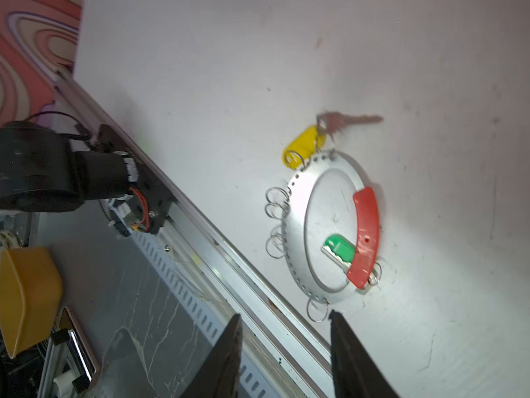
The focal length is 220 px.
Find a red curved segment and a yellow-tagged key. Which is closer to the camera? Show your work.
Red curved segment: at (360, 270), depth: about 19.2 cm
Yellow-tagged key: at (303, 145), depth: about 21.7 cm
Depths: 19.2 < 21.7
Answer: red curved segment
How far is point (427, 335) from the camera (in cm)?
18.1
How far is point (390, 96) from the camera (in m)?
0.18
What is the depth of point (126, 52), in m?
0.34
